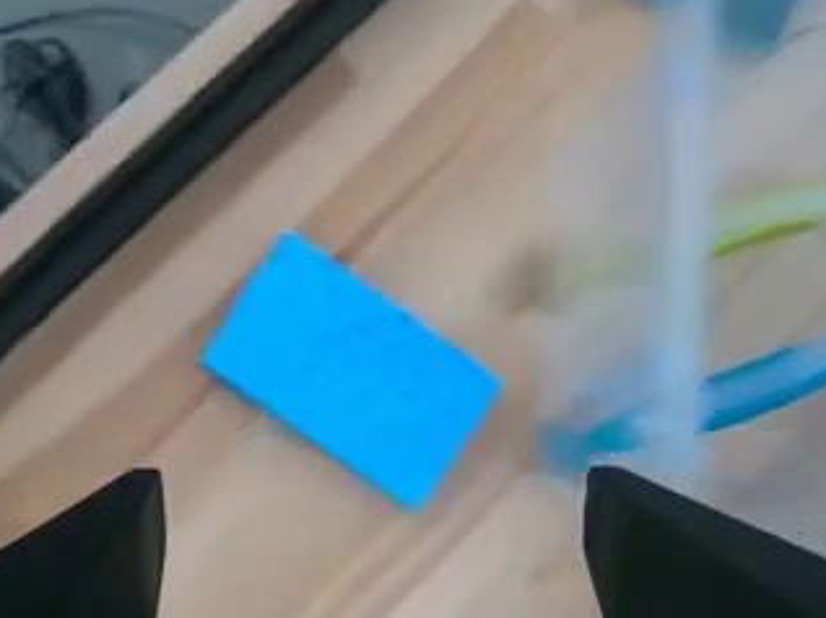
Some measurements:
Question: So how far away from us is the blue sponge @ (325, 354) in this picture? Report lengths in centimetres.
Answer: The camera sees the blue sponge @ (325, 354) at a depth of 32.5 cm.

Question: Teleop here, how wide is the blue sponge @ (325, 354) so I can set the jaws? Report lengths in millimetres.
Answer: The breadth of the blue sponge @ (325, 354) is about 61 mm.

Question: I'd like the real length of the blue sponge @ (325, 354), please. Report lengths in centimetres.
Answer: A ruler laid along the blue sponge @ (325, 354) would read about 10.5 cm.

